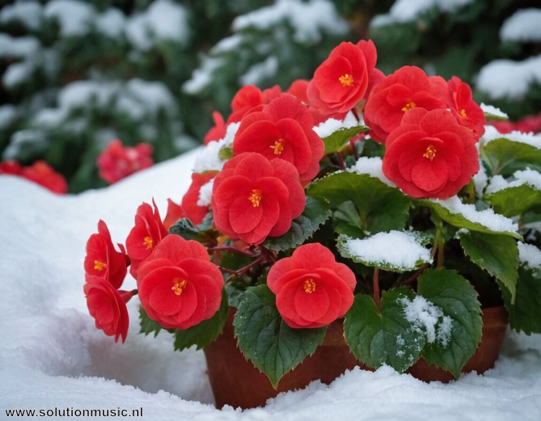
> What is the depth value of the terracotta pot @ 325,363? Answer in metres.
0.598
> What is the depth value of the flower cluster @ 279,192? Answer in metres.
0.557
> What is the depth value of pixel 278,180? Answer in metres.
0.551
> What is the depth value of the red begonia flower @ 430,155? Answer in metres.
0.560
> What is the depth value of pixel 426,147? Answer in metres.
0.563
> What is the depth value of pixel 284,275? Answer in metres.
0.542
